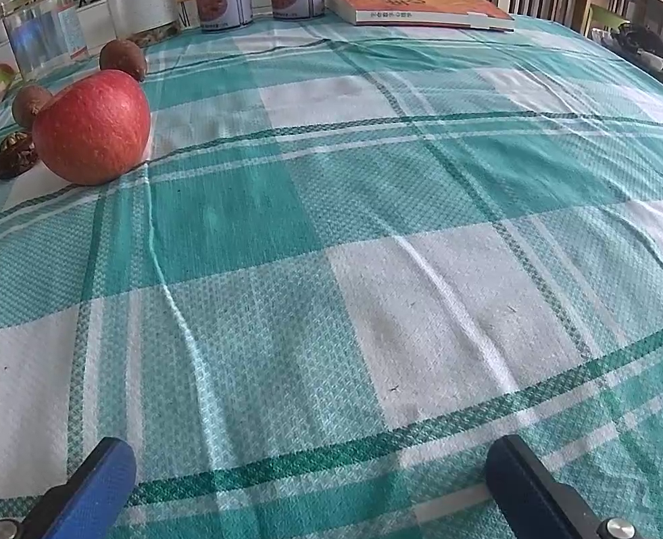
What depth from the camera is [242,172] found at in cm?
19.9

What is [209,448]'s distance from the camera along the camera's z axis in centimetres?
10.6

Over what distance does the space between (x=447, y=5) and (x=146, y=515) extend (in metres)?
0.531

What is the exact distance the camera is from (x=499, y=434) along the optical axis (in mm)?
109

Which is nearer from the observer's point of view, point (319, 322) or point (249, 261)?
point (319, 322)

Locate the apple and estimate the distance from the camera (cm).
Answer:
(93, 126), 17.0 cm

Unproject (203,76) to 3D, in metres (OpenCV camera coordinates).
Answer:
(-0.100, -0.159, 0.302)

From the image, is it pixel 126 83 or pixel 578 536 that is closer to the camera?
pixel 578 536

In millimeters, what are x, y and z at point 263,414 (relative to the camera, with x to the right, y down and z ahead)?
(-20, 42, 114)

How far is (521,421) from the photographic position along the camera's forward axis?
4.38 inches

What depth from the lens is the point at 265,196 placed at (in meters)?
0.185

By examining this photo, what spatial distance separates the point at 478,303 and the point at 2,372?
184 mm

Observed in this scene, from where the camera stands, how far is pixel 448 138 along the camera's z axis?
0.729 ft

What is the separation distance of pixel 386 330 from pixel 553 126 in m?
0.209

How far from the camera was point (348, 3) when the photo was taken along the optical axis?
0.392m

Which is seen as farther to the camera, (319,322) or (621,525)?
(319,322)

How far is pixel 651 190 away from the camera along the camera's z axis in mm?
204

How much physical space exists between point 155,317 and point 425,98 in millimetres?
217
